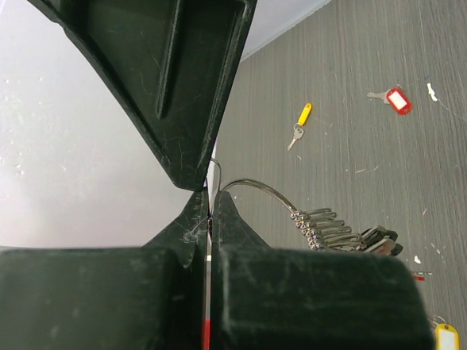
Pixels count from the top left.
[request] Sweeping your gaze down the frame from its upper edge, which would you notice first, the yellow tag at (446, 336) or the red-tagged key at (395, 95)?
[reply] the red-tagged key
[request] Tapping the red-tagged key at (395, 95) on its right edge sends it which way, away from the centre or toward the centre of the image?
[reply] toward the centre
